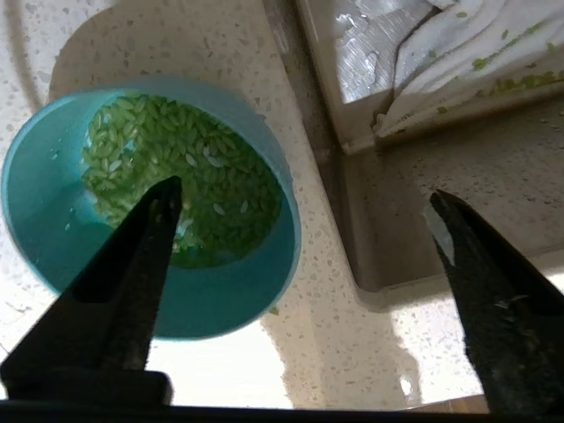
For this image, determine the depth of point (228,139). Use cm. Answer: Around 18 centimeters.
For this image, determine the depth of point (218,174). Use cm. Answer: Around 18 centimeters.
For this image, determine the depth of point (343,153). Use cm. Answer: Around 37 centimeters.
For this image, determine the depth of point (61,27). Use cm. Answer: Around 15 centimeters.
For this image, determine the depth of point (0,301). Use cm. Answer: Around 21 centimeters.
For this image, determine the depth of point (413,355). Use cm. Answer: Around 24 centimeters.
